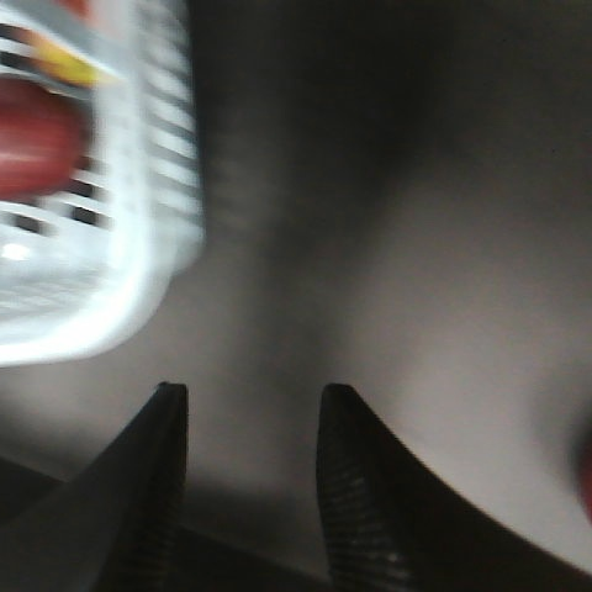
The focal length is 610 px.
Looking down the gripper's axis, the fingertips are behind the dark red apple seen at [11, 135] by 24.7 cm.
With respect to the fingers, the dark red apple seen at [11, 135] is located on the left.
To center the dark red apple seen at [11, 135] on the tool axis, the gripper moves 13.3 cm left and 2.3 cm up.
